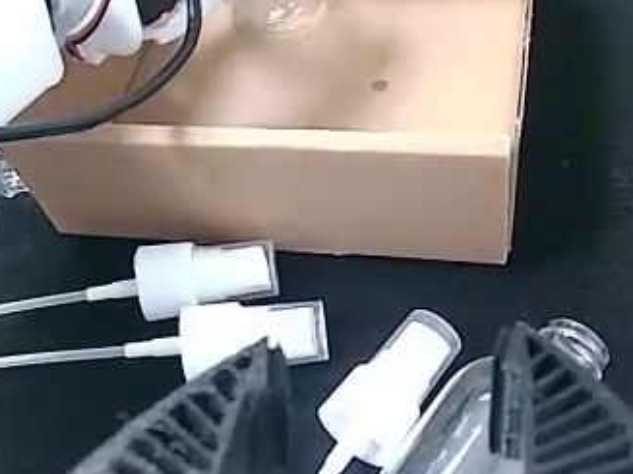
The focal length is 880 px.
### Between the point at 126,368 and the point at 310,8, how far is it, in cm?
~15.7 cm

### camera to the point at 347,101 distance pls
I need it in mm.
312 mm.

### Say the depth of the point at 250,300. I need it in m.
Depth: 0.275 m.

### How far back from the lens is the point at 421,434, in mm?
227 mm.

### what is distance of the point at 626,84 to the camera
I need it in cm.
About 30.4 cm from the camera.

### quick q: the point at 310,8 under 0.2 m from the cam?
no

